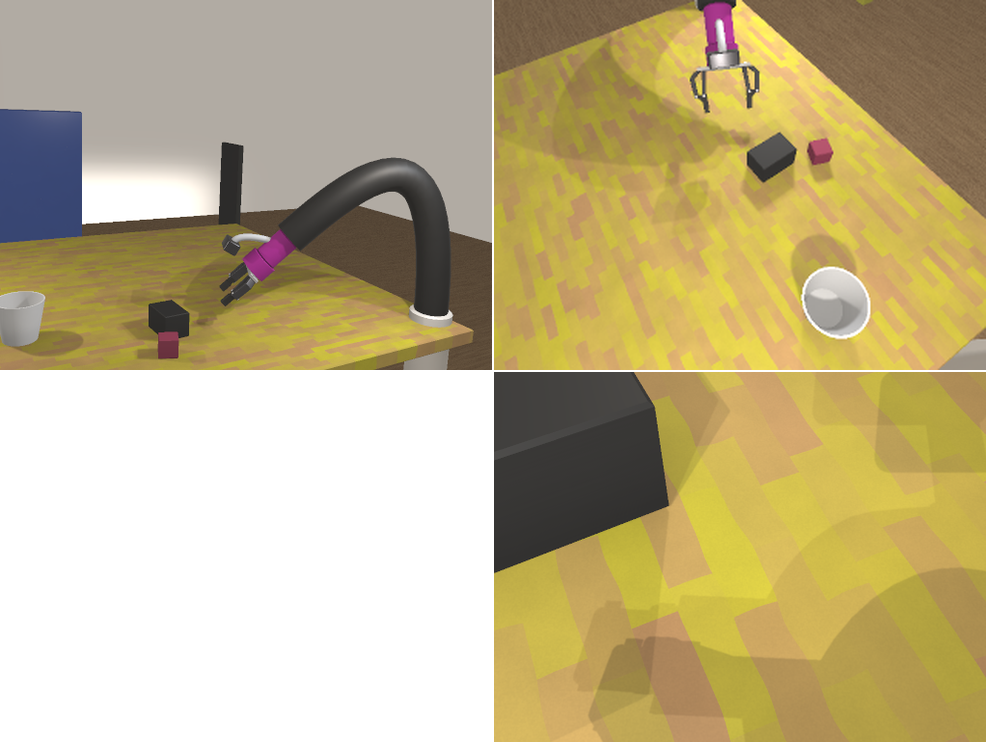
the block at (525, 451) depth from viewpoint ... 13 cm
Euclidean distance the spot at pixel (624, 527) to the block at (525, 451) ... 5 cm
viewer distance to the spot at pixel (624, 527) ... 18 cm
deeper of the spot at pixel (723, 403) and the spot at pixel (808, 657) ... the spot at pixel (723, 403)
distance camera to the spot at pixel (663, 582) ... 16 cm
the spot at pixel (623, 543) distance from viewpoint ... 17 cm
